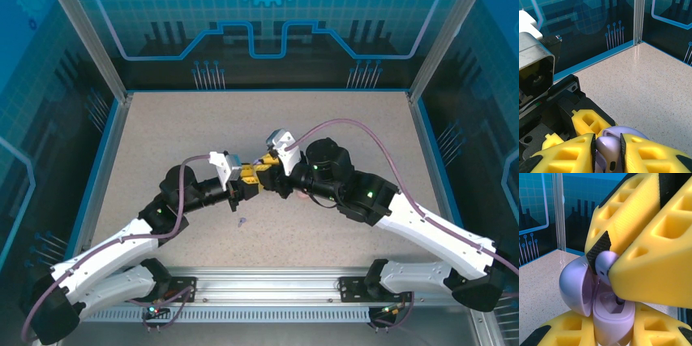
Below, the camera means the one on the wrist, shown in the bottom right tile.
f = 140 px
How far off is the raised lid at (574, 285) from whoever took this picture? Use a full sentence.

The z-distance from the camera to the raised lid at (574, 285) is 0.059 metres.

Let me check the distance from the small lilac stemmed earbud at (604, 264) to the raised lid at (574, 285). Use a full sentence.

The estimated distance from the raised lid at (574, 285) to the small lilac stemmed earbud at (604, 264) is 0.016 metres.

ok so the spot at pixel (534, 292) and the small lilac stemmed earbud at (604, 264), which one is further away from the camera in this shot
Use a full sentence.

Measured from the camera, the farther of the spot at pixel (534, 292) and the small lilac stemmed earbud at (604, 264) is the spot at pixel (534, 292).

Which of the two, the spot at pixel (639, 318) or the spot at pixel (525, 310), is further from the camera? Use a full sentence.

Of the spot at pixel (639, 318) and the spot at pixel (525, 310), the one sitting further away is the spot at pixel (525, 310).

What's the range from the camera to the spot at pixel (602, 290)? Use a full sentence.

From the lens, the spot at pixel (602, 290) is about 0.073 metres away.

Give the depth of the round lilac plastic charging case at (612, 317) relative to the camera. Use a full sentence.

The round lilac plastic charging case at (612, 317) has a depth from the camera of 0.058 metres.

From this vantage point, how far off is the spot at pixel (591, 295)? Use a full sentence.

From the lens, the spot at pixel (591, 295) is about 0.071 metres away.

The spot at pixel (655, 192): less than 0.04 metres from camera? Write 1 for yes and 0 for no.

0

